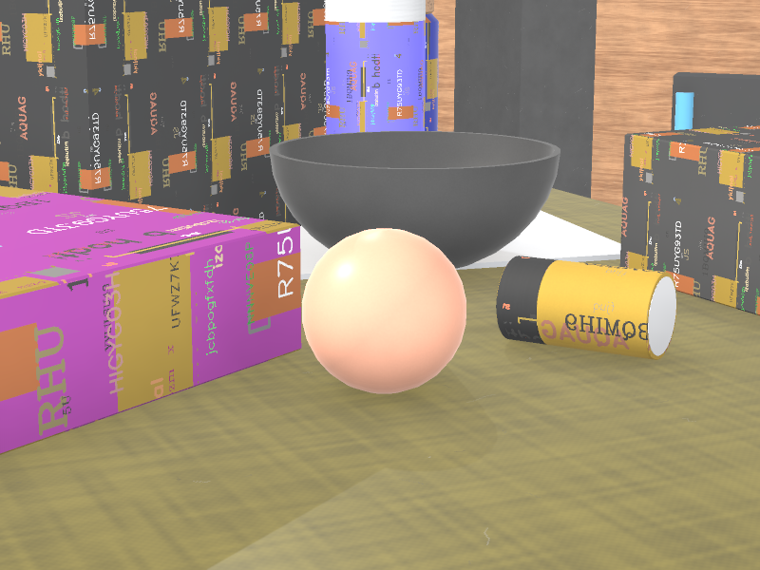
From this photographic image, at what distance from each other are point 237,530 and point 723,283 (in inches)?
12.57

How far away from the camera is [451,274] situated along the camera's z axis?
0.520 meters

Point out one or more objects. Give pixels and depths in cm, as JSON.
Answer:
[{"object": "battery", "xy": [587, 306], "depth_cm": 57.2}]

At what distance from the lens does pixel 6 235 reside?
0.557 meters

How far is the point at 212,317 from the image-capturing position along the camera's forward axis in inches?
21.43

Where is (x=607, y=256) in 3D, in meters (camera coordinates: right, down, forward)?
(0.112, -0.014, 0.758)

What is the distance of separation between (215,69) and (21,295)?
0.303 m

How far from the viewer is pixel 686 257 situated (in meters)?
0.682

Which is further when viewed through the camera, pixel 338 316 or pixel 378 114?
pixel 378 114

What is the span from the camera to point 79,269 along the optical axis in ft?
1.639

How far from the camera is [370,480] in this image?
1.472ft

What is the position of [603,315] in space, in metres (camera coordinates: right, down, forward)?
(0.082, 0.011, 0.569)

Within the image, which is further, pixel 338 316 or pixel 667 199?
pixel 667 199

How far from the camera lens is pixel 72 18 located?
669 millimetres

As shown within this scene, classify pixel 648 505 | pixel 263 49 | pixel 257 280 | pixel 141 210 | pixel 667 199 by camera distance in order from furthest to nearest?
pixel 263 49 > pixel 667 199 > pixel 141 210 > pixel 257 280 > pixel 648 505

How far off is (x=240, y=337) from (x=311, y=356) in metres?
0.034

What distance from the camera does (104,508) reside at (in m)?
0.426

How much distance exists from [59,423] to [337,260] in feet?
0.344
